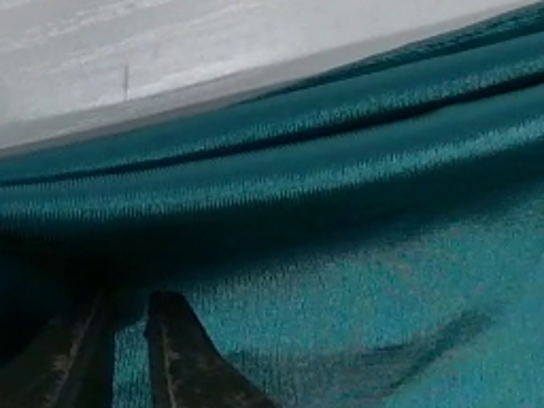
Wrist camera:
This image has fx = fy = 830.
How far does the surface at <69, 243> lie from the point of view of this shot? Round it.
0.14 m.
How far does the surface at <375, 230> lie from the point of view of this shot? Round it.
0.18 m.
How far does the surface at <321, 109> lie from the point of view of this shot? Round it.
0.16 m.
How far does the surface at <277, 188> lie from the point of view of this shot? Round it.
0.16 m.
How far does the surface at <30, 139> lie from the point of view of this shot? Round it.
0.13 m.
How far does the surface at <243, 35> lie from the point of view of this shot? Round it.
0.15 m.
